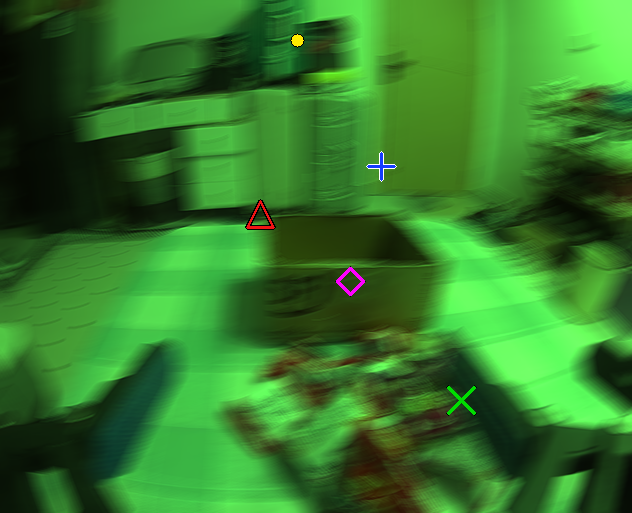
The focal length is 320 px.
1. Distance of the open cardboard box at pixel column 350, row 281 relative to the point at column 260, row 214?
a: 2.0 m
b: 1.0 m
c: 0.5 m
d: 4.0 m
a
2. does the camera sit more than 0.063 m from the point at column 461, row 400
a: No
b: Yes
b
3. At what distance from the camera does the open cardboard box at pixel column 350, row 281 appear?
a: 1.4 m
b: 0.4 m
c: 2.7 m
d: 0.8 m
b
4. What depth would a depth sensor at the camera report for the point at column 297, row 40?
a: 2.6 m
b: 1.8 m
b
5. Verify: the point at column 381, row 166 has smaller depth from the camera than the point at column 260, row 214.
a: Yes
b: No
b
